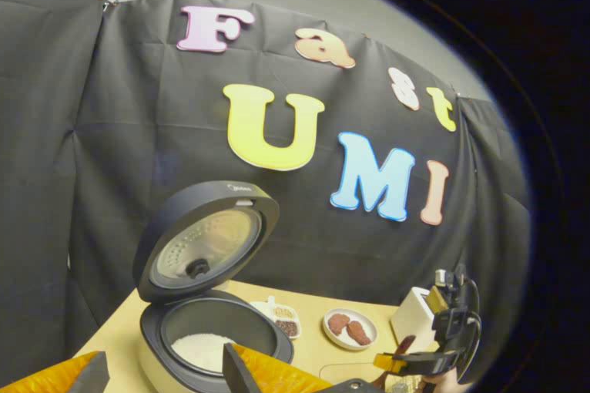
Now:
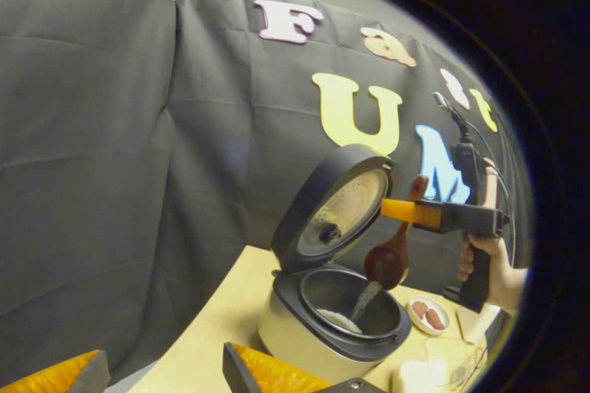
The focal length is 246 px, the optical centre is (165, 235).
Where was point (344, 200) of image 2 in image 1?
[206, 236]
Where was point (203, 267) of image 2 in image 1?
[116, 283]
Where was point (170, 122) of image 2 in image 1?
[77, 146]
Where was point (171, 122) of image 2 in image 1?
[78, 146]
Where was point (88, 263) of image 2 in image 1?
[2, 288]
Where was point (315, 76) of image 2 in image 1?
[227, 88]
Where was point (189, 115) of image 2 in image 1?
[94, 138]
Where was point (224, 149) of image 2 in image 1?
[127, 170]
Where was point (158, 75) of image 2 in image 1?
[66, 99]
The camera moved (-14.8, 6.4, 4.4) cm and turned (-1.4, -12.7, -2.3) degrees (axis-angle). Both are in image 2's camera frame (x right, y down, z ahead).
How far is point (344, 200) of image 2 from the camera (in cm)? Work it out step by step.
Same point in image 1: (206, 236)
Lens distortion: too large to triangulate
Estimated depth ≈ 33.4 cm
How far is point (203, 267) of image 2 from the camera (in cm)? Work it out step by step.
Same point in image 1: (116, 283)
Lens distortion: too large to triangulate
Estimated depth ≈ 103.1 cm
